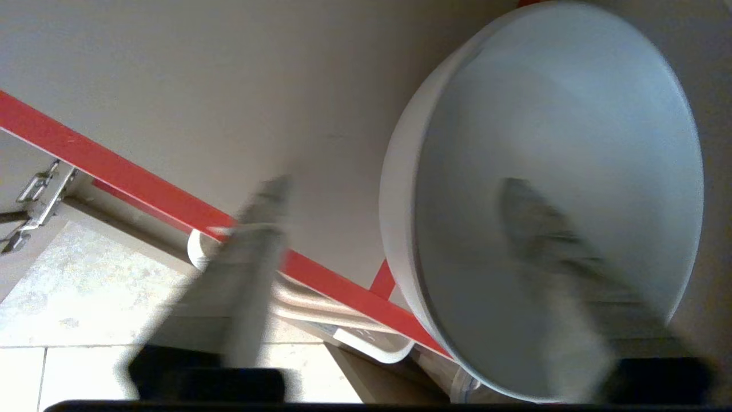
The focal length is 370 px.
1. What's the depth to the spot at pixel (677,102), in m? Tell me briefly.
Depth: 0.119 metres.
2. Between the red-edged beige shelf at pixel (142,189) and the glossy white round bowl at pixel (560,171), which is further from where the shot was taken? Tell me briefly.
It's the glossy white round bowl.
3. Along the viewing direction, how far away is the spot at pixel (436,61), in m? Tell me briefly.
I'd estimate 0.154 metres.
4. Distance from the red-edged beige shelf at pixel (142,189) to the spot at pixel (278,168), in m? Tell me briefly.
~0.045 metres
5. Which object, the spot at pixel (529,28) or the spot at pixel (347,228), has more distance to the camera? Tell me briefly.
That would be the spot at pixel (347,228).
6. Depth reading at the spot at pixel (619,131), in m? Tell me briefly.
The depth is 0.134 metres.
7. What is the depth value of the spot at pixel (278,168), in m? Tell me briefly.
The camera is 0.136 metres from the spot at pixel (278,168).
